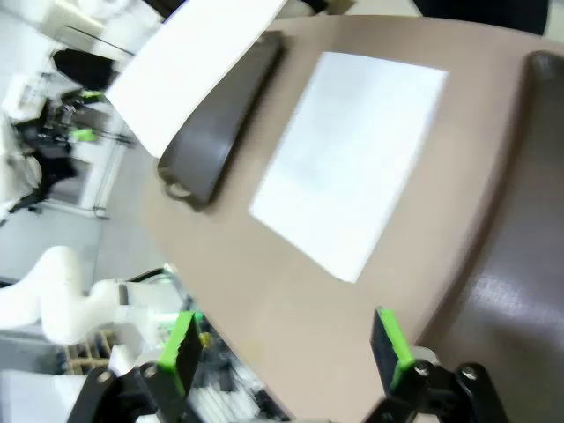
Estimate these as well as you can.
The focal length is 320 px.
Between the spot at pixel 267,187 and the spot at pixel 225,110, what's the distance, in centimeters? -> About 23.9 centimetres
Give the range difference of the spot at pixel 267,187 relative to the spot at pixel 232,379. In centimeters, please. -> About -17.2 centimetres
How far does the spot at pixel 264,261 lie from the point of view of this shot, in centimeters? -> About 47.9 centimetres
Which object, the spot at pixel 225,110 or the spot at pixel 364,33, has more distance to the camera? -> The spot at pixel 225,110
